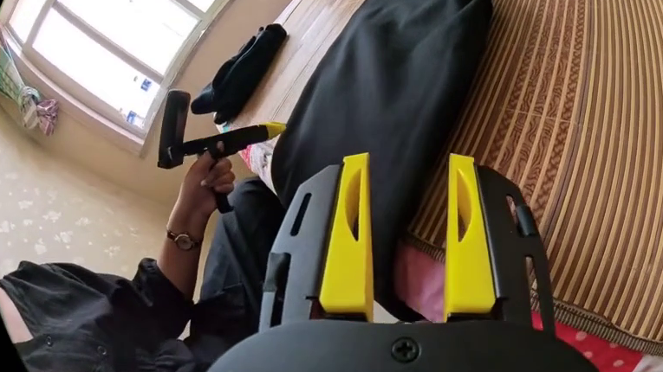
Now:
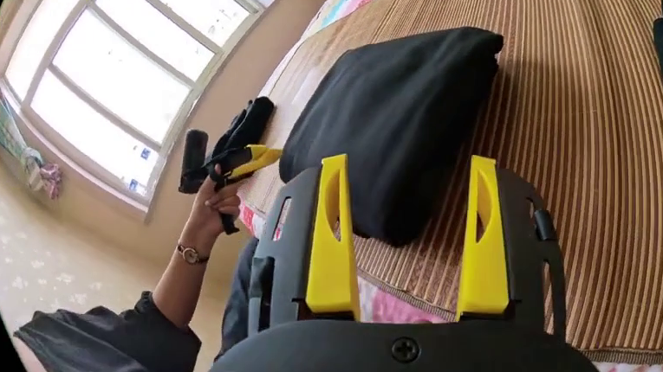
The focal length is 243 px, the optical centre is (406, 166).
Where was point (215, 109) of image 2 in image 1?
[223, 38]
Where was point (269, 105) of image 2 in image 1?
[282, 34]
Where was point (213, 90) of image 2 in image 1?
[223, 20]
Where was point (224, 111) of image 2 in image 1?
[233, 39]
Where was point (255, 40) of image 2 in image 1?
out of view
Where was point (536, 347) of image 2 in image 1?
on the gripper
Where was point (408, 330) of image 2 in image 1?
on the gripper
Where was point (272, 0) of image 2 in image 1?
out of view
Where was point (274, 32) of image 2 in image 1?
out of view
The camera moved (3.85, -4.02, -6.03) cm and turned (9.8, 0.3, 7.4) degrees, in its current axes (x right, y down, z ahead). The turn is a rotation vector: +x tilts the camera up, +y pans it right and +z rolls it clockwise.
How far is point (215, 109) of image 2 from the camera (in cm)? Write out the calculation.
In image 1: (223, 38)
Lens distortion: too large to triangulate
Estimated depth: about 128.9 cm
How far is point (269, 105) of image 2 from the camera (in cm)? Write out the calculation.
In image 1: (282, 34)
Lens distortion: too large to triangulate
Estimated depth: about 85.6 cm
